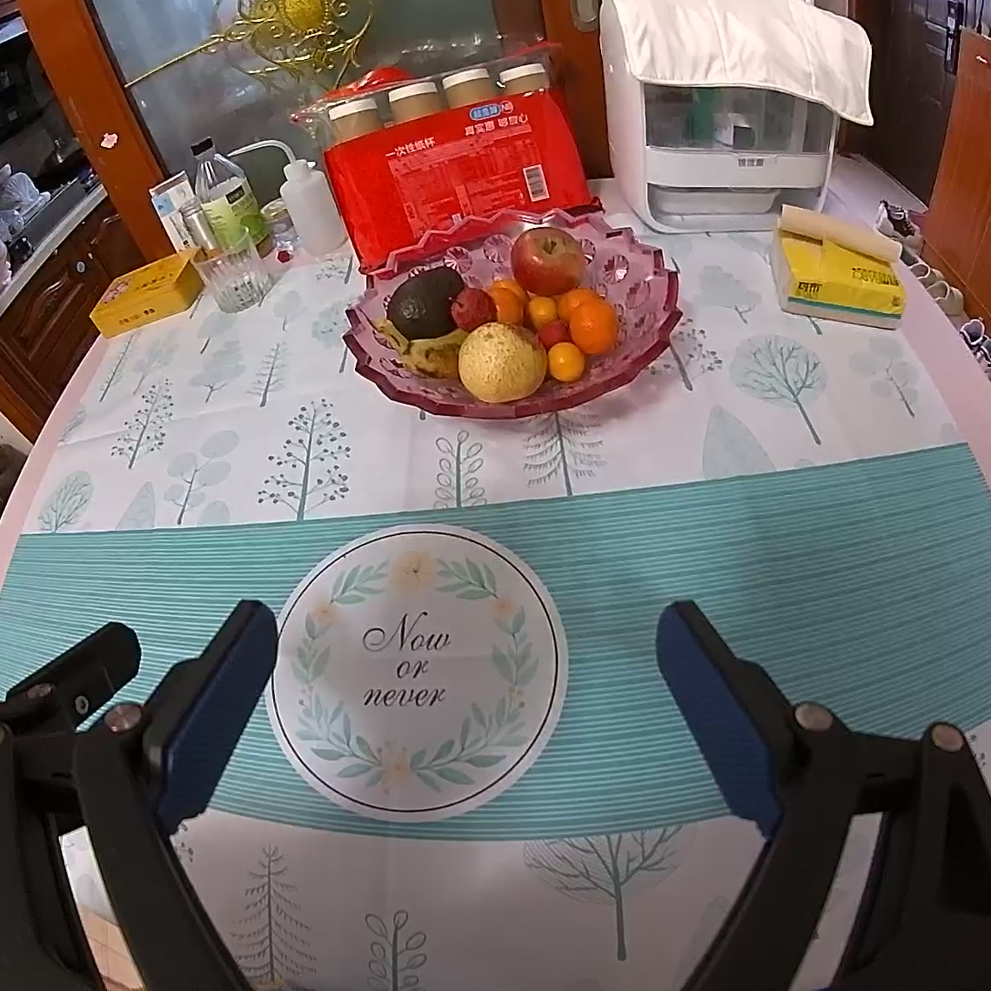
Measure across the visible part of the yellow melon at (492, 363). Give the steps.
Actual size ≈ 6.5 cm
Endpoints: (458, 363), (545, 363)
Apparent size = 545 − 458 = 87 px
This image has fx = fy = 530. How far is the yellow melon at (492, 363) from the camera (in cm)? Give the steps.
Distance = focal length × actual size / apparent size = 530 × 6.5 / 87 = 39.6 cm
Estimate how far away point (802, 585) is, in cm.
29.5
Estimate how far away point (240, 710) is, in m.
0.09
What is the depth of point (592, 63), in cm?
53.0
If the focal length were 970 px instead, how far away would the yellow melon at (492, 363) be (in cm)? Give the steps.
Distance = focal length × actual size / apparent size = 970 × 6.5 / 87 = 72.5 cm
